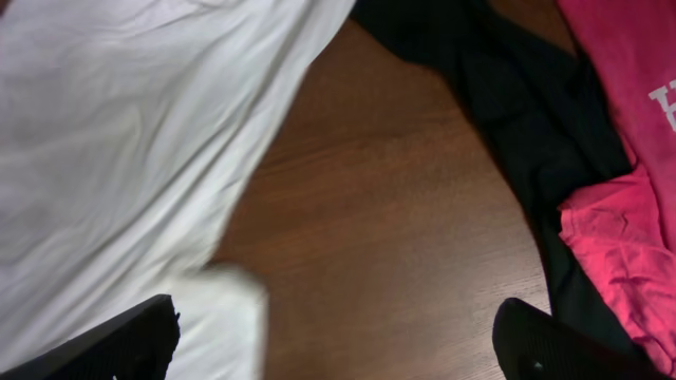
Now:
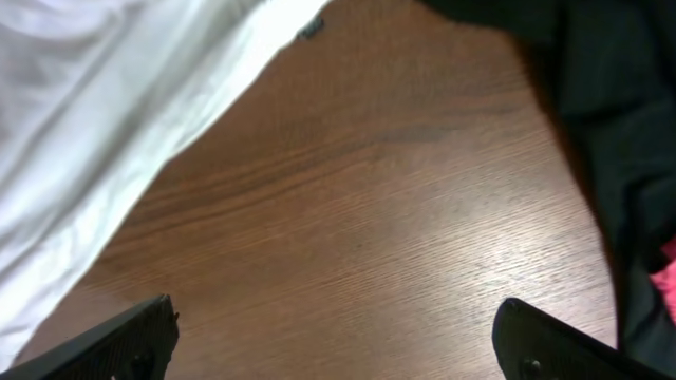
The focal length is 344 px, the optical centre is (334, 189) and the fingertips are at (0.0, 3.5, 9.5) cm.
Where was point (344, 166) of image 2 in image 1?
[341, 150]
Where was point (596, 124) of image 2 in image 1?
[499, 127]
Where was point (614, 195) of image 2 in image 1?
[522, 177]
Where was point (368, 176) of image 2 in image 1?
[356, 158]
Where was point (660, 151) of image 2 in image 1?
[544, 145]
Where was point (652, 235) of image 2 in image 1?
[550, 203]
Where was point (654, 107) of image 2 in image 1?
[531, 115]
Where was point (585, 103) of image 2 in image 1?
[490, 114]
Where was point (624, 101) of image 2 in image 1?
[513, 113]
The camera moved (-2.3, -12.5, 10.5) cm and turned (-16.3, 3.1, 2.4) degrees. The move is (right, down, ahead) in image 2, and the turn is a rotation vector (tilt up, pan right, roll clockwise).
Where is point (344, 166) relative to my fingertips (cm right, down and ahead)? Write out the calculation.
Match in image 1: (341, 150)
Lens distortion: small
With the camera's turn undone = (341, 150) rotated by (16.3, -3.1, -2.4) degrees = (318, 45)
Shift in y = 45 - 166 = -121 px
Pixels from centre = 45 - 189 = -144 px
Depth = (focal length * move down - pixels from centre * move ahead) / shift = (344 * (-12.5) - (-144) * 10.5) / (-121) = (-4300 - (-1512)) / (-121) = -2788 / (-121) = 23.0 cm
Right of the camera = (x - centre x) * depth / focal length = (344 - 334) * 23.0 / 344 = 0.7 cm
Down from the camera = (y - centre y) * depth / focal length = (166 - 189) * 23.0 / 344 = -1.5 cm
Offset = (right, down, depth) - fingertips = (0.7, -1.5, 23.0) - (0.0, 3.5, 9.5) = (0.7, -5.0, 13.5) cm
Between the fingers? no
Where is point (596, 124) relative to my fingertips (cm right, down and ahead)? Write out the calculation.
Match in image 1: (499, 127)
Lens distortion: small
With the camera's turn undone = (499, 127) rotated by (16.3, -3.1, -2.4) degrees = (487, 13)
Shift in y = 13 - 124 = -111 px
Pixels from centre = 13 - 189 = -176 px
Depth = (focal length * move down - pixels from centre * move ahead) / shift = (344 * (-12.5) - (-176) * 10.5) / (-111) = (-4300 - (-1848)) / (-111) = -2452 / (-111) = 22.1 cm
Right of the camera ≈ 17.0 cm
Down from the camera ≈ -4.2 cm
Offset = (right, down, depth) - fingertips = (17.0, -4.2, 22.1) - (0.0, 3.5, 9.5) = (17.0, -7.7, 12.6) cm
Between the fingers? no
